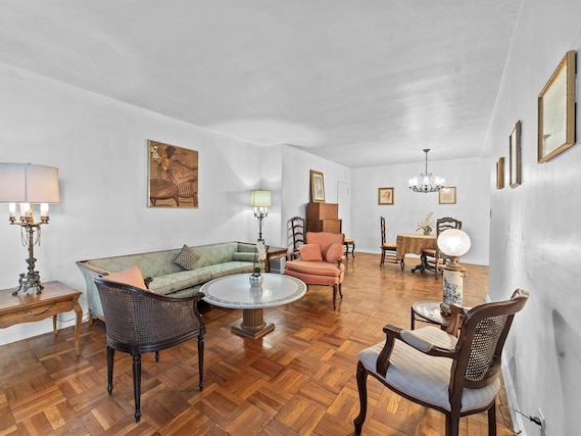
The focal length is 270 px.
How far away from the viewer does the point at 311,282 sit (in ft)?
11.9

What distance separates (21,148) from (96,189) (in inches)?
27.9

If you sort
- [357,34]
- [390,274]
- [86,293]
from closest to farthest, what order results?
[357,34] < [86,293] < [390,274]

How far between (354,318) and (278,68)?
2.76 m

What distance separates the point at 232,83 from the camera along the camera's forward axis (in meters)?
2.74

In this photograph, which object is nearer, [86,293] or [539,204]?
[539,204]

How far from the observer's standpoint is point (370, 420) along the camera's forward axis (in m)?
1.66

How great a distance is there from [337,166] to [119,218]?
5555mm

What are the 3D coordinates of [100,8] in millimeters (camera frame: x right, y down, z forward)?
(-1239, -1363, 1707)

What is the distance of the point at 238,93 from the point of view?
2.98 m

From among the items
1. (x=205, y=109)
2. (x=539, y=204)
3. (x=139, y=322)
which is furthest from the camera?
(x=205, y=109)

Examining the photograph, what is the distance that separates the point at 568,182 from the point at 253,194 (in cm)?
416

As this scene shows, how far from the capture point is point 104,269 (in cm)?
289

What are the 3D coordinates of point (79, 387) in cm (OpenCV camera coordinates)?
(-150, 120, 185)

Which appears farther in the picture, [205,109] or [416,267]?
[416,267]

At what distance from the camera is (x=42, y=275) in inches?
102

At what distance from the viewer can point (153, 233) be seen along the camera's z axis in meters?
3.56

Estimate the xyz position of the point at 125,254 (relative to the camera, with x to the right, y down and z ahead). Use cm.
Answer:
(-204, 45, 324)

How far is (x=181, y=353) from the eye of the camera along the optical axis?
2.35 m

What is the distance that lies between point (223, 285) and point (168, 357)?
79 cm

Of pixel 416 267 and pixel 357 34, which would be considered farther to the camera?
pixel 416 267

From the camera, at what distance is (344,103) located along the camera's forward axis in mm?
3306

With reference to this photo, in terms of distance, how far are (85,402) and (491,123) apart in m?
5.36
